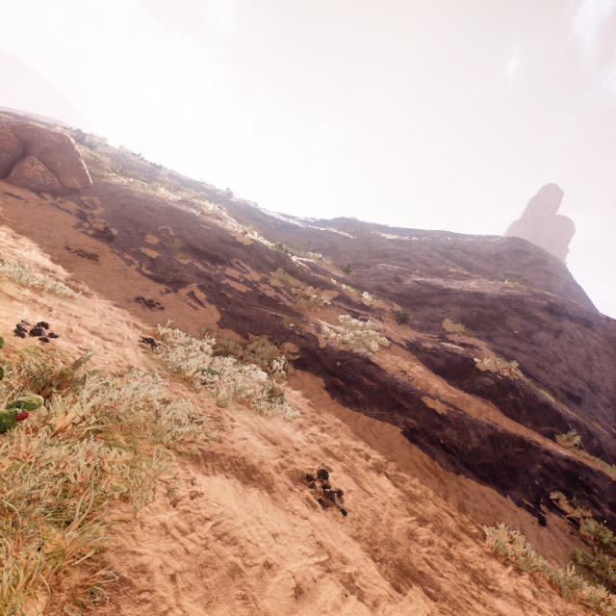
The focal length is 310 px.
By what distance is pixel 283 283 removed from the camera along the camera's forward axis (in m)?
11.6

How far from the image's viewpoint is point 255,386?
5.51m

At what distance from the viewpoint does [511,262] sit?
99.3ft

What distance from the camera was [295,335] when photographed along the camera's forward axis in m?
8.37

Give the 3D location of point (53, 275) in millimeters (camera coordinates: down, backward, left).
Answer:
(-627, -5992, 4953)

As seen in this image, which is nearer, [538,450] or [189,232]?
[538,450]

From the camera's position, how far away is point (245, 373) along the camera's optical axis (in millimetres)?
5695

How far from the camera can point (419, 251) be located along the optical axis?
27266 mm

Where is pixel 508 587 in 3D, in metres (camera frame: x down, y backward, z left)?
(3.18, -3.50, -2.28)

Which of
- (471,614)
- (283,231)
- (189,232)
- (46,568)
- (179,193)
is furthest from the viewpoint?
(283,231)

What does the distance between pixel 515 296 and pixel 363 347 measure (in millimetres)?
12870

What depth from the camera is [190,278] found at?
9.38 metres

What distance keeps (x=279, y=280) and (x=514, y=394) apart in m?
8.55

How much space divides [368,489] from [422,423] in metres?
3.14

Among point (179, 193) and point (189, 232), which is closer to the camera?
point (189, 232)

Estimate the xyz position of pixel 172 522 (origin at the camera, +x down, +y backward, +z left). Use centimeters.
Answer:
(142, -205, 90)

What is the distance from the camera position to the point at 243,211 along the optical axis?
24.2m

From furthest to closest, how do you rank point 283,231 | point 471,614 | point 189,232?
1. point 283,231
2. point 189,232
3. point 471,614

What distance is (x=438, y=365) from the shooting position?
10.1 metres

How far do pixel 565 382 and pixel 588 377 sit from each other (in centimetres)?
211

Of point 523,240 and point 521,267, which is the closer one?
point 521,267

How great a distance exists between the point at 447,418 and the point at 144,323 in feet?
22.1

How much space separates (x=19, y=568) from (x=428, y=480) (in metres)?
5.36
